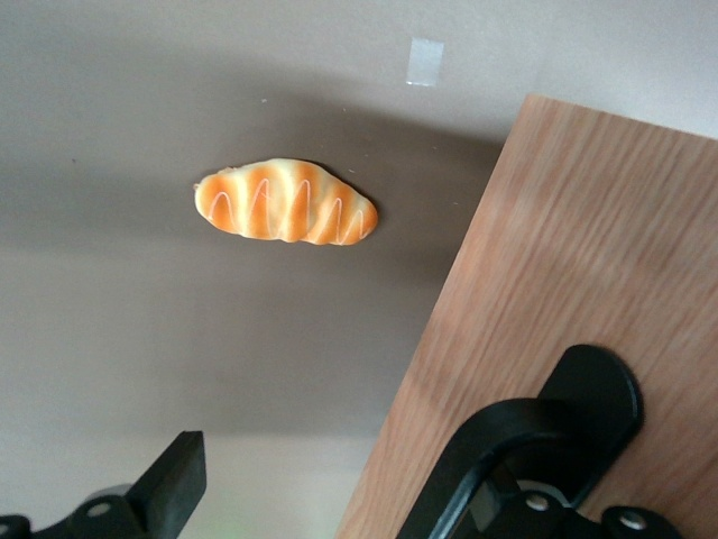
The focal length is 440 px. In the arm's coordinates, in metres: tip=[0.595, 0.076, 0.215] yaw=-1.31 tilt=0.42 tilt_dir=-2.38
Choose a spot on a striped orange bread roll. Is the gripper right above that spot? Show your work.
Striped orange bread roll: pixel (277, 199)
Where the gripper would land: (290, 225)
Offset right in the image ≈ -0.007 m
Offset up in the image ≈ 0.020 m
Image right, in the arm's axes = (cos(yaw), sin(yaw)) = (cos(-1.31), sin(-1.31)) = (0.258, -0.966)
Image up, in the arm's axes = (-sin(yaw), cos(yaw)) = (0.966, 0.258)
Move = offset right * image right + offset up * image up = -0.007 * (0.258, -0.966) + 0.020 * (0.966, 0.258) = (0.018, 0.012) m
Goal = tip + move = (0.595, 0.076) + (0.018, 0.012) = (0.613, 0.088) m
Distance to move = sqrt(0.018^2 + 0.012^2) = 0.022 m
Lined up (within 0.02 m)? 0.022 >= 0.02, so no
